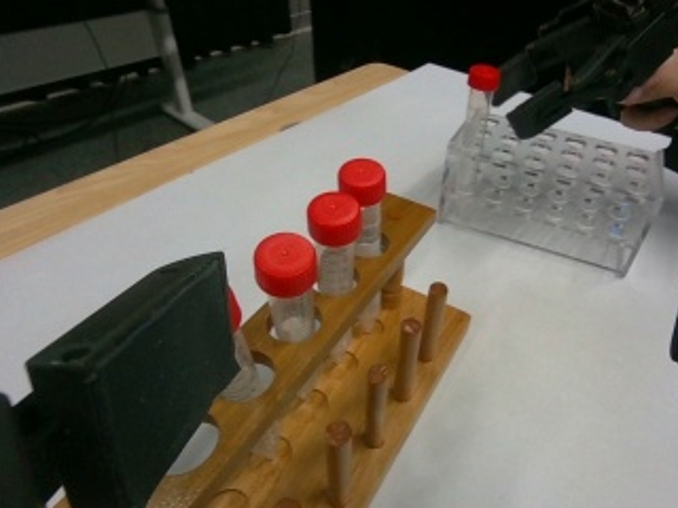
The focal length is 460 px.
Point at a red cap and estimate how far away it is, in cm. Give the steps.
Location: (284, 267)
Endpoints: (286, 233), (286, 297)
Apparent size = 297 − 233 = 64 px
Real size ≈ 2.2 cm
Distance = focal length × real size ÷ apparent size = 460 × 2.2 ÷ 64 = 15.8 cm
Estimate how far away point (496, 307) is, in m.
0.323
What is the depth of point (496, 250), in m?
0.369
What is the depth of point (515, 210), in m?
0.356
